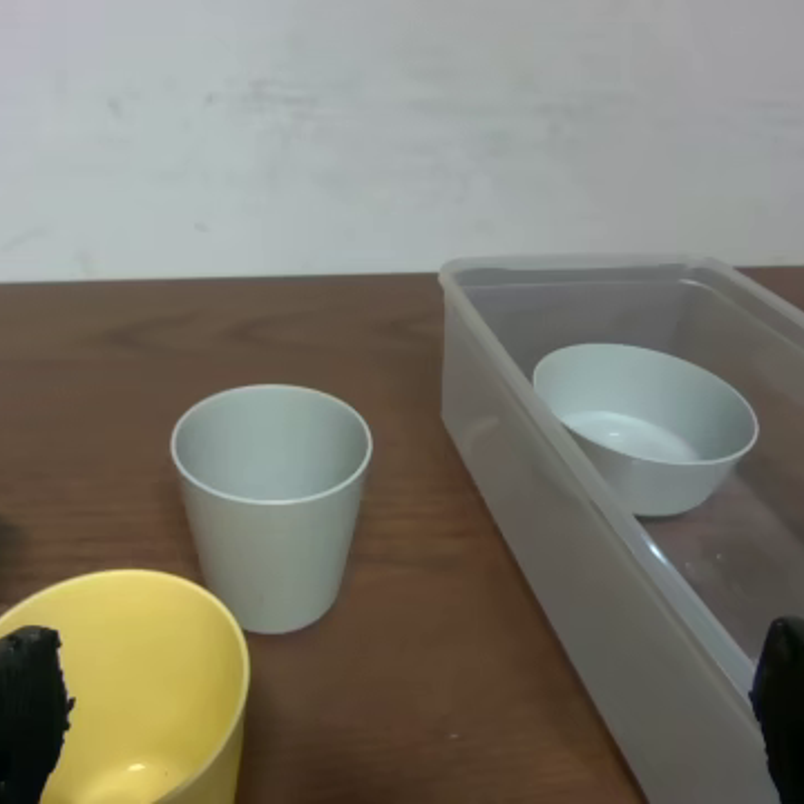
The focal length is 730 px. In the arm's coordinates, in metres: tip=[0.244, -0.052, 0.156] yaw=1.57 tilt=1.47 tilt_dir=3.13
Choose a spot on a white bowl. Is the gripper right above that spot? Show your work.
White bowl: at (662, 423)
Spot straight below the gripper: below the image
Offset right in the image ≈ 0.171 m
Offset up in the image ≈ 0.292 m
Image right, in the arm's axes = (cos(yaw), sin(yaw)) = (cos(1.57), sin(1.57)) = (0.001, 1.000)
Image up, in the arm's axes = (-sin(yaw), cos(yaw)) = (-1.000, 0.001)
Move = offset right × image right + offset up × image up = 0.171 × (0.001, 1.000) + 0.292 × (-1.000, 0.001) = (-0.292, 0.171) m
Target = tip + move = (0.244, -0.052) + (-0.292, 0.171) = (-0.048, 0.119) m
Distance to move = √((-0.292)² + 0.171²) = 0.338 m
Lined up (within 0.02 m)? 0.338 ≥ 0.02, so no
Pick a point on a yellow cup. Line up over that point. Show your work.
Yellow cup: at (155, 662)
Spot straight below the gripper: below the image
Offset right in the image ≈ -0.065 m
Offset up in the image ≈ 0.091 m
Image right, in the arm's axes = (cos(yaw), sin(yaw)) = (cos(1.57), sin(1.57)) = (0.001, 1.000)
Image up, in the arm's axes = (-sin(yaw), cos(yaw)) = (-1.000, 0.001)
Move = offset right × image right + offset up × image up = -0.065 × (0.001, 1.000) + 0.091 × (-1.000, 0.001) = (-0.091, -0.065) m
Target = tip + move = (0.244, -0.052) + (-0.091, -0.065) = (0.153, -0.117) m
Distance to move = √((-0.091)² + (-0.065)²) = 0.112 m
Already lined up (within 0.02 m)? 0.112 ≥ 0.02, so no
